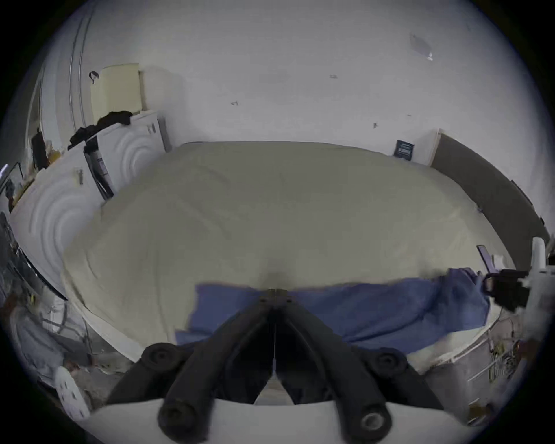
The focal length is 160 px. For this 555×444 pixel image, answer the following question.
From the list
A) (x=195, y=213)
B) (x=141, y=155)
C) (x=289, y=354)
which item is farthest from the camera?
(x=141, y=155)

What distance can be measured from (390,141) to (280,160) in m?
0.917

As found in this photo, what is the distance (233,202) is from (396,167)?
892 millimetres

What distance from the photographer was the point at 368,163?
28.93 inches

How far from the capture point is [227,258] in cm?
31.6

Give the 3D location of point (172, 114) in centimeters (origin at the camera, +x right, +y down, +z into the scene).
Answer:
(-82.9, -84.8, 92.9)

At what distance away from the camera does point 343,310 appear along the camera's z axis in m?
0.240

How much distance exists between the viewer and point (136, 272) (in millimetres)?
274

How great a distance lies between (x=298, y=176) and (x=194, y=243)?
416 mm

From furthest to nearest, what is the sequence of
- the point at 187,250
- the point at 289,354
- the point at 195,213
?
the point at 195,213
the point at 187,250
the point at 289,354

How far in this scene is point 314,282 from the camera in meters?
0.283

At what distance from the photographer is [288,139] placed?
1.043 metres

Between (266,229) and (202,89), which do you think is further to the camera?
(202,89)

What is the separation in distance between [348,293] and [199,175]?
0.636 metres

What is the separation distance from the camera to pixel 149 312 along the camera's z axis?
0.219 meters

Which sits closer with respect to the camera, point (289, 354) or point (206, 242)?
point (289, 354)

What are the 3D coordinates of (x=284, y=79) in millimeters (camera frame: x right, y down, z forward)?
(40, -899, 767)

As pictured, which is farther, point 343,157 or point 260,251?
point 343,157

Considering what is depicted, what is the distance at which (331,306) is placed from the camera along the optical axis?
247 mm

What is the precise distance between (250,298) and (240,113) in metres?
1.129

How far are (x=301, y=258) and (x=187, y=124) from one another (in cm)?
130.3

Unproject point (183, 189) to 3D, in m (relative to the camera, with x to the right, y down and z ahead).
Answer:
(-0.336, -0.119, 0.513)

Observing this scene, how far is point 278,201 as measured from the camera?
0.458m
